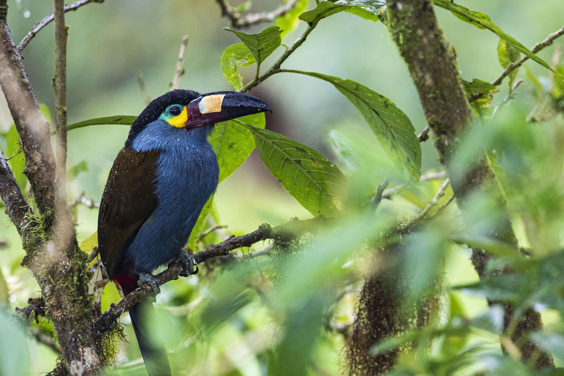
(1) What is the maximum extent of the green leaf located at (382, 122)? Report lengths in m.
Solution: 0.180 metres.
